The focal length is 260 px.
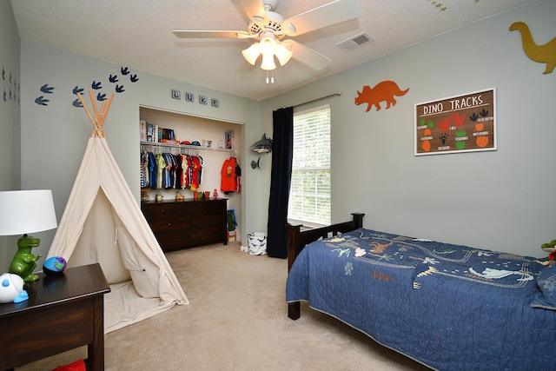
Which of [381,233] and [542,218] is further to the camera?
[381,233]

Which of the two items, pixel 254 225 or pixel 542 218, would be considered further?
pixel 254 225

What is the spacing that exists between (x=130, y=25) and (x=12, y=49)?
98 centimetres

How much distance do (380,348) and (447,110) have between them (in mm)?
2157

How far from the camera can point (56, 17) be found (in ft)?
7.35

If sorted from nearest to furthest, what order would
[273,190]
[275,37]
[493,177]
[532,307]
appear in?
[532,307] < [275,37] < [493,177] < [273,190]

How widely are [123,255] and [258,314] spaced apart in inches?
60.3

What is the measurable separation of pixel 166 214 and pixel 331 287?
9.92 feet

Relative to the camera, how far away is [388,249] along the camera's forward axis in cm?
215

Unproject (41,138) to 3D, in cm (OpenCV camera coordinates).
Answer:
(-248, -49, 272)

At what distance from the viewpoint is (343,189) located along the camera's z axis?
10.8 ft

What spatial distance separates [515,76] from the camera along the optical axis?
6.94 ft

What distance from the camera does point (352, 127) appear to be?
3.21 m

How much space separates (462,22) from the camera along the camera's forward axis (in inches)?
90.2

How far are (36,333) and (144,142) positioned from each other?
10.7 feet

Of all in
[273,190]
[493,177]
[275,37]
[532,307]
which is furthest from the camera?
[273,190]

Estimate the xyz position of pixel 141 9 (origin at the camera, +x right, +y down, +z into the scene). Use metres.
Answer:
(-1.11, -1.42, 2.11)

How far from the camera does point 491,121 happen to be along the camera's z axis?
222 centimetres

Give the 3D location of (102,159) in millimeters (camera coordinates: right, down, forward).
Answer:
(-1661, -247, 2467)

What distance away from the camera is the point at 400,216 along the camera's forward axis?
9.16 ft

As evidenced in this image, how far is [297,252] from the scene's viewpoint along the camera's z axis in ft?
7.95

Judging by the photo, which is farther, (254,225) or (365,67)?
(254,225)

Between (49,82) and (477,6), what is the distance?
13.4ft
